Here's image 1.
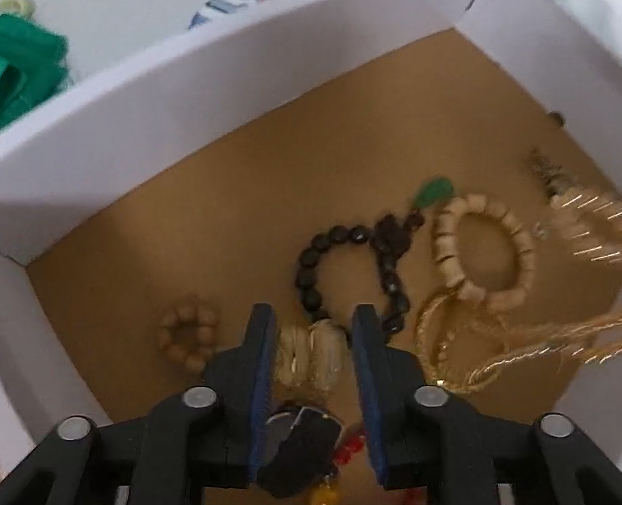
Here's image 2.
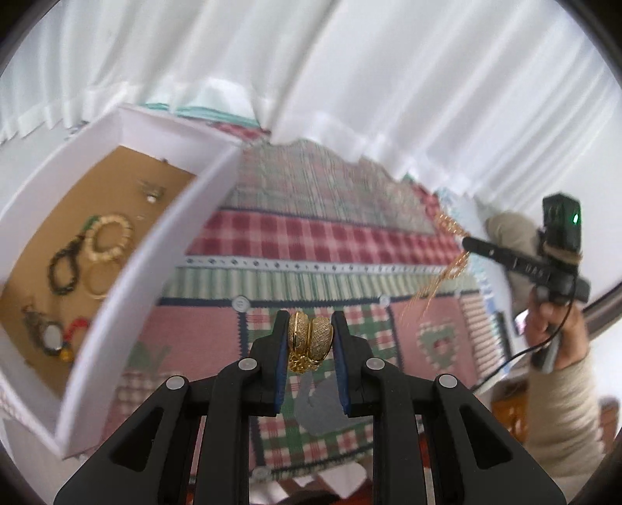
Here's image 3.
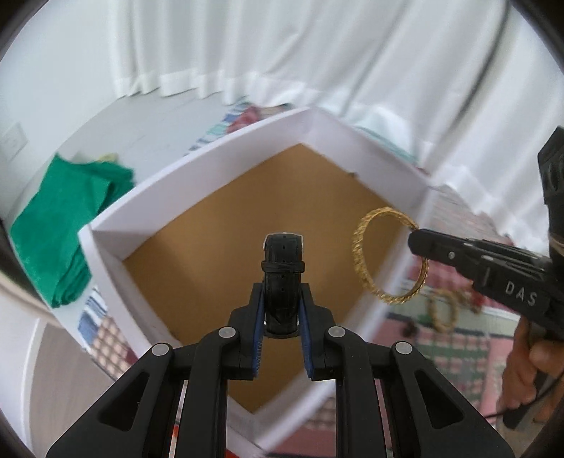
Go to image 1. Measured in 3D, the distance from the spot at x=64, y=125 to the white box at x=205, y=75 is 0.080 meters.
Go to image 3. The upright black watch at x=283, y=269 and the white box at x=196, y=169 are 0.246 meters apart.
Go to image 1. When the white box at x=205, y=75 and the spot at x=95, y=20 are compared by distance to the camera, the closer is the white box at x=205, y=75.
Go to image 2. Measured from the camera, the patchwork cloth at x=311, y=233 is 0.419 meters away.
